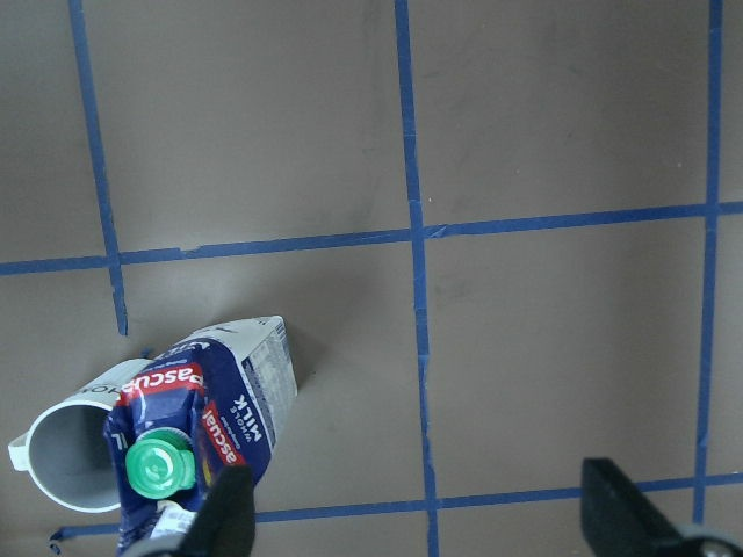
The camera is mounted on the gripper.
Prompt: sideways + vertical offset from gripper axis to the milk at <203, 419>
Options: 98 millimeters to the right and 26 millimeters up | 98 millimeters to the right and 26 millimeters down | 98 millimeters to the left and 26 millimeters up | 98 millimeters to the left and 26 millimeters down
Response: 98 millimeters to the left and 26 millimeters down

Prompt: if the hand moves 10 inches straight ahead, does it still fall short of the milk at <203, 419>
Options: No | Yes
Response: No

